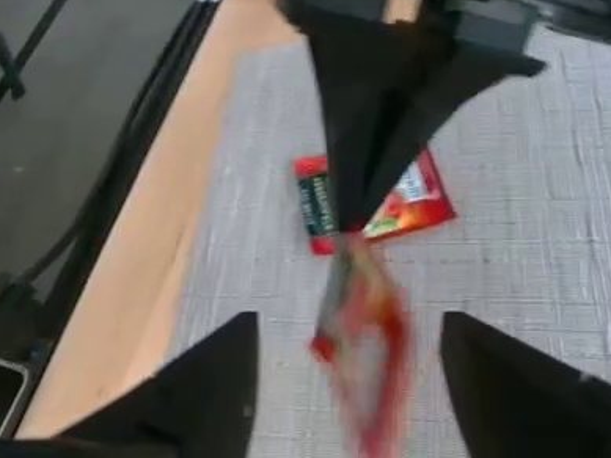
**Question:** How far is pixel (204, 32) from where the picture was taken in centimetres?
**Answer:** 38.0

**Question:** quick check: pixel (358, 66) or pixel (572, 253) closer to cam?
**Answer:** pixel (358, 66)

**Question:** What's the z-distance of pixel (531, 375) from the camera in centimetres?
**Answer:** 7.3

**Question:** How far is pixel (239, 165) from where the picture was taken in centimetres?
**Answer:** 31.1

